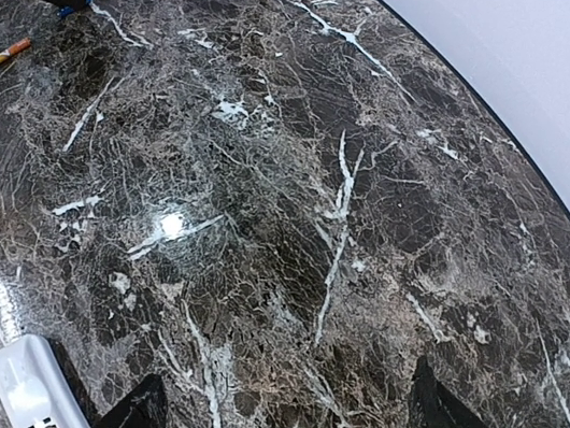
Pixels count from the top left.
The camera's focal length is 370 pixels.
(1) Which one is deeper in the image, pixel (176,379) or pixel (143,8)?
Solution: pixel (143,8)
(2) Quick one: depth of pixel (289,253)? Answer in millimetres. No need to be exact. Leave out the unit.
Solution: 247
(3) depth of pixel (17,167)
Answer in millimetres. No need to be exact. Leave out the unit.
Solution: 247
